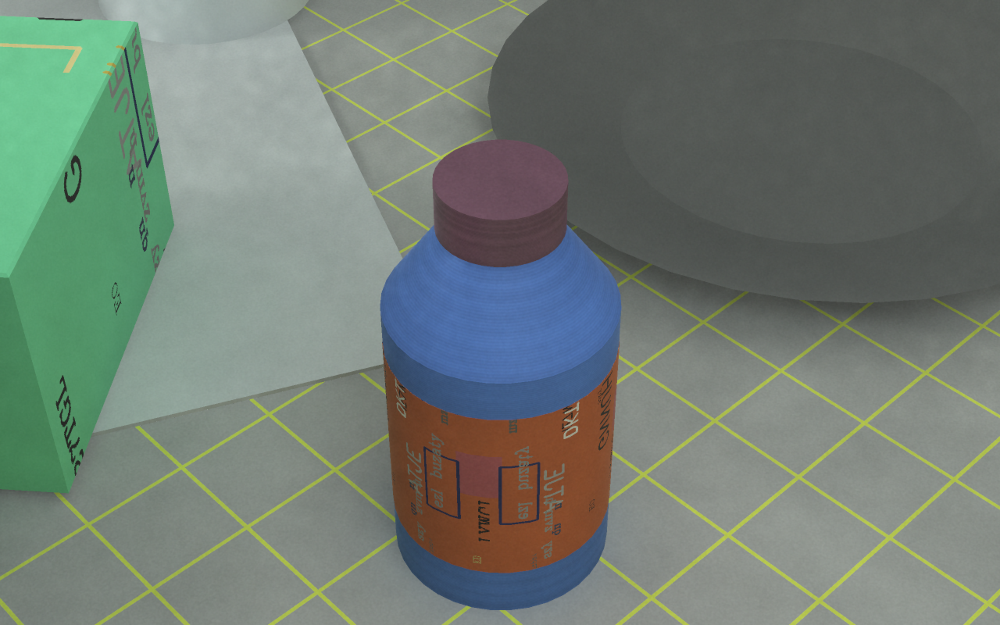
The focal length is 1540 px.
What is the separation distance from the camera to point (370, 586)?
399 mm

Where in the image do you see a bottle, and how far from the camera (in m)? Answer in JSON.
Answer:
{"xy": [501, 384], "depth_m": 0.341}

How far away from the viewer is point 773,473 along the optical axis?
42.9 centimetres

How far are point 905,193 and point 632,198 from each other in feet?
0.309

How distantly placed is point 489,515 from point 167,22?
0.303 metres

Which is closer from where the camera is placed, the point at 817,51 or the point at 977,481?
the point at 977,481

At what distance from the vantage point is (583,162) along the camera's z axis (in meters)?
0.523

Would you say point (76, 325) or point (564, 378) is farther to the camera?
point (76, 325)

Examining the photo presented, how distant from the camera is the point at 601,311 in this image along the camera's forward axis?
35.1cm

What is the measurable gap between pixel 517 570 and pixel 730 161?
20.6cm

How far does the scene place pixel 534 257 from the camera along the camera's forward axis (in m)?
0.337

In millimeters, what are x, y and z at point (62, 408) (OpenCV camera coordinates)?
(-118, 26, 412)

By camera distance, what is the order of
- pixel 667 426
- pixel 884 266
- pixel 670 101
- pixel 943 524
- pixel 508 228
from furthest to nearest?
pixel 670 101, pixel 884 266, pixel 667 426, pixel 943 524, pixel 508 228

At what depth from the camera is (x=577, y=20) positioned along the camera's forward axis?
0.584m

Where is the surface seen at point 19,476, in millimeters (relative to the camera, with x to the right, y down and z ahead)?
(-131, 45, 418)

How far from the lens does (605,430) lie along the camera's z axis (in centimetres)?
37.2

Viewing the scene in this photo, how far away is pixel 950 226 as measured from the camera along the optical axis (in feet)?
1.648

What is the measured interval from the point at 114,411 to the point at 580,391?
0.530 ft
